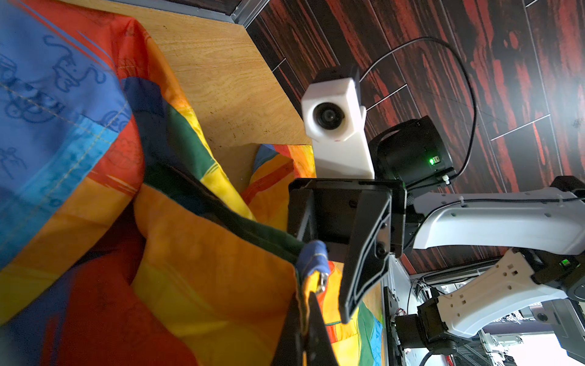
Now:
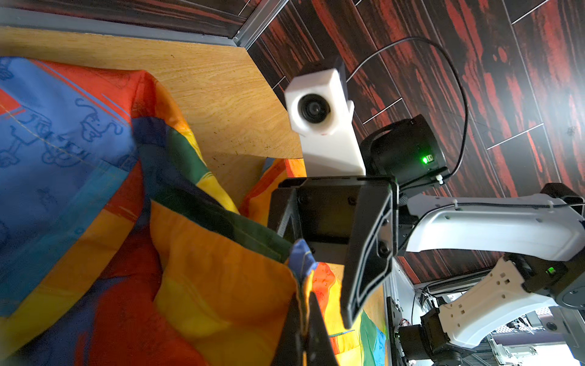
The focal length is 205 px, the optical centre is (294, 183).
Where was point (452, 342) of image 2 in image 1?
[449, 331]
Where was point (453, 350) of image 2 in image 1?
[449, 339]
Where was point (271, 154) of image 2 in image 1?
[270, 139]
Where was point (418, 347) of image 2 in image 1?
[414, 336]
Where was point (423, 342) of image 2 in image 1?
[419, 331]
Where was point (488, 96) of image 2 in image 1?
[496, 84]
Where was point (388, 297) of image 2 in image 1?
[385, 287]
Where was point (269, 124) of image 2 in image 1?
[269, 108]
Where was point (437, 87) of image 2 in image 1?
[443, 74]
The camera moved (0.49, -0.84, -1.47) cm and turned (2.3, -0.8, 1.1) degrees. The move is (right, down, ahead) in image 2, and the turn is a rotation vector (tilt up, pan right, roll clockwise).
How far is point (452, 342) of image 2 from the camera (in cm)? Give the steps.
Same point in image 1: (449, 331)
Lens distortion: small, but non-square pixels can throw off triangulation
Depth by eye ≈ 40.2 cm
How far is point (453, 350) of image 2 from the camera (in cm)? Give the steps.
Same point in image 1: (449, 339)
Lens distortion: small, but non-square pixels can throw off triangulation
Depth by eye ≈ 41.3 cm
